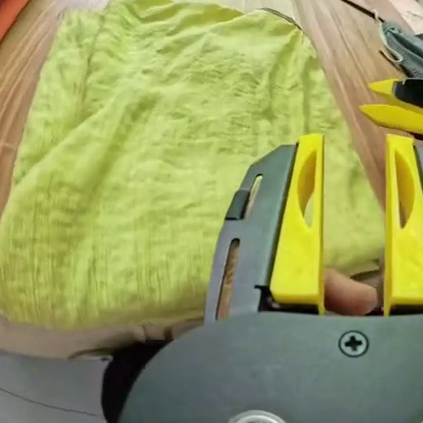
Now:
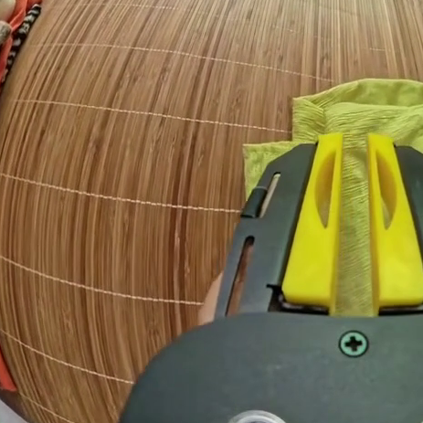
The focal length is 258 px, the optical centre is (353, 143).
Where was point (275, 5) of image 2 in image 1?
out of view
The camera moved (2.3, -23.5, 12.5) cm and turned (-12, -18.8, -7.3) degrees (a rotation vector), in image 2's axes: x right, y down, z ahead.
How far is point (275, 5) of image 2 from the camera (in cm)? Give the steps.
Match in image 1: out of view, so can't triangulate
Depth ≈ 29.1 cm
